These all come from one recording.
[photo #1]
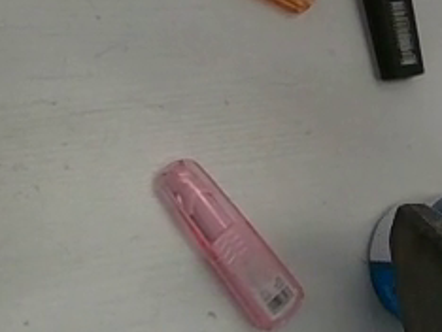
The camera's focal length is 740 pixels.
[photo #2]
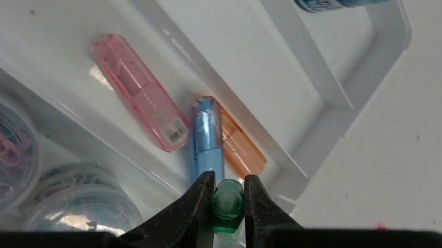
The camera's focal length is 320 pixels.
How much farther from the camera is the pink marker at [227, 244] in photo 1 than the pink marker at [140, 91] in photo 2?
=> 4.6 inches
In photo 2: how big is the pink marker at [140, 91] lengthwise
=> Roughly 3.4 inches
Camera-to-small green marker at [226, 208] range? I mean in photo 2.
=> Roughly 4.8 inches
